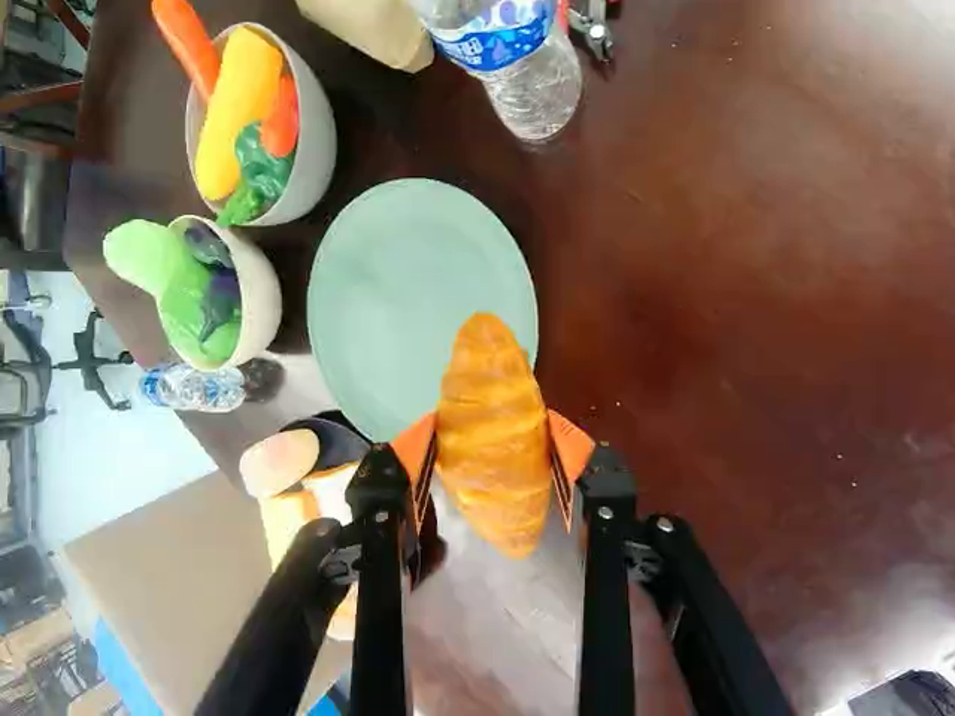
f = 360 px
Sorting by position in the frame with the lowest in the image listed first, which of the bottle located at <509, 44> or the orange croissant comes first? The orange croissant
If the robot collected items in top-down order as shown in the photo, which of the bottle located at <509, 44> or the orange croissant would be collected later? The orange croissant
